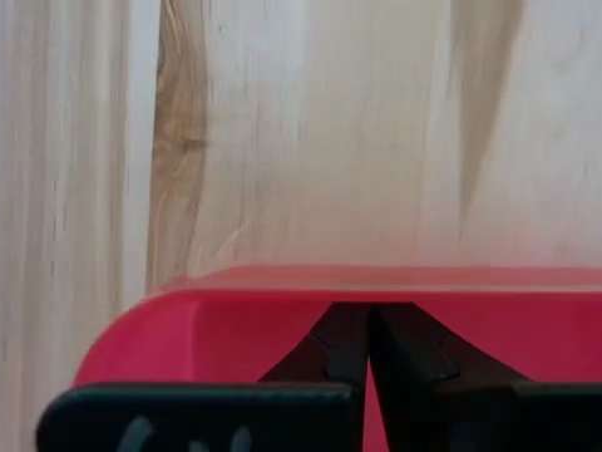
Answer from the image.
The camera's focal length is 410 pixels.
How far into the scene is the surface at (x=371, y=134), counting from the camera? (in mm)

129

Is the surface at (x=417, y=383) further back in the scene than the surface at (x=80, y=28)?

No.

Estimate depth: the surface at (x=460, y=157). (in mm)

133

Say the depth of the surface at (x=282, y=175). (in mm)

127

